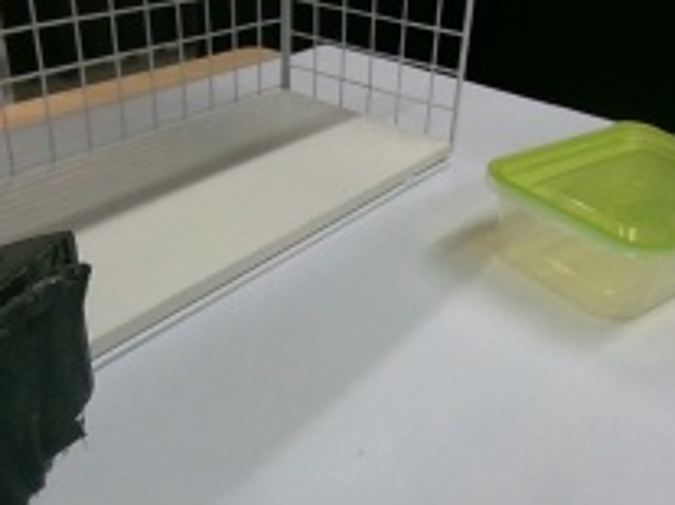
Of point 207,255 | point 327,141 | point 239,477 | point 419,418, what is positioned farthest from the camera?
point 327,141

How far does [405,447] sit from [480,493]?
32 millimetres

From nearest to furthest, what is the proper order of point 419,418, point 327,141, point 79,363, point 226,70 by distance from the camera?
1. point 79,363
2. point 419,418
3. point 327,141
4. point 226,70

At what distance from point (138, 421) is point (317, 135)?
26.5 cm

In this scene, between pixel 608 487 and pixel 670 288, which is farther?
pixel 670 288

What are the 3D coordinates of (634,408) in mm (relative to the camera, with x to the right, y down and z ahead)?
(123, 65, 288)

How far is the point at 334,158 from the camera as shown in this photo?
45.3 cm

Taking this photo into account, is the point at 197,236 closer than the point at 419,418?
No

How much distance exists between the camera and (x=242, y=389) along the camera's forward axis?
0.944ft

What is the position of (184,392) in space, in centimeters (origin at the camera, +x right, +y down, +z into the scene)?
(-6.0, 5.5, 28.4)

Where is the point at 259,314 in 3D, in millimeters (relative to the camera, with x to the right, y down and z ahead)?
(-36, 29, 331)

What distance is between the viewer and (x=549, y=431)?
0.898ft

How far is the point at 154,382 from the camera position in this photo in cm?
28.8

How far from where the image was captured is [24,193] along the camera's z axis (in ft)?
1.278

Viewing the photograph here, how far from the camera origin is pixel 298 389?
289 millimetres

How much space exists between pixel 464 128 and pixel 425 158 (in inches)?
4.21

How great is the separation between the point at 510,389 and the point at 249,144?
0.807 feet

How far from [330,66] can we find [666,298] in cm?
41.9

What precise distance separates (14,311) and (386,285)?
0.948 ft

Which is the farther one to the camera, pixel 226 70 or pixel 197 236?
pixel 226 70

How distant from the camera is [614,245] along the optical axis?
30.5 centimetres

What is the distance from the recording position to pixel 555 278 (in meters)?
0.361

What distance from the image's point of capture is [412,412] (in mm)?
281
